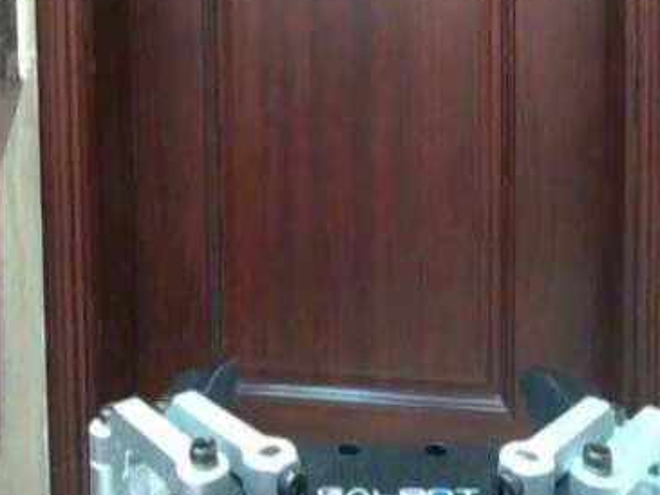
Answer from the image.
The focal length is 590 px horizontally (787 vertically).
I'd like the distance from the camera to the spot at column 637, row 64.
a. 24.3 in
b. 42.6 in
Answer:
a. 24.3 in
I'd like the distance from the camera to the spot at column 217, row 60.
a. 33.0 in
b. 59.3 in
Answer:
a. 33.0 in
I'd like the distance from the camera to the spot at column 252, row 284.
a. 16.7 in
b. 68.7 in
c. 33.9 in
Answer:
c. 33.9 in
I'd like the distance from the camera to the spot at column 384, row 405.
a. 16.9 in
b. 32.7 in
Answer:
b. 32.7 in
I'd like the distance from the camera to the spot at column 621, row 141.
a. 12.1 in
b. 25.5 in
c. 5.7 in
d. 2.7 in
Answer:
b. 25.5 in
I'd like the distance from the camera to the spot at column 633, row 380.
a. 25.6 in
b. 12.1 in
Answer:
a. 25.6 in
